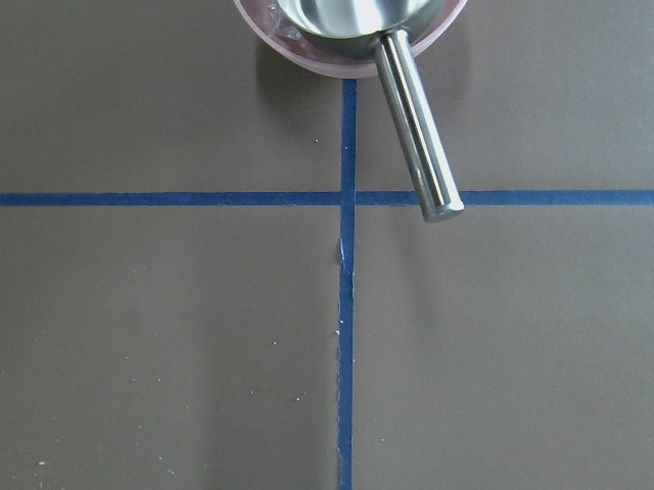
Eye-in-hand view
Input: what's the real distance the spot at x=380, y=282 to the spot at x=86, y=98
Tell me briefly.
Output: Somewhere around 261 millimeters.
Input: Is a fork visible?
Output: no
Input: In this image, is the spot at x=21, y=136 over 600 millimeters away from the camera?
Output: no
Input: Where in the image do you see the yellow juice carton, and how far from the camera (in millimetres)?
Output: I can't spot any yellow juice carton.
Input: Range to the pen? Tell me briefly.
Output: I don't see the pen anywhere in the frame.
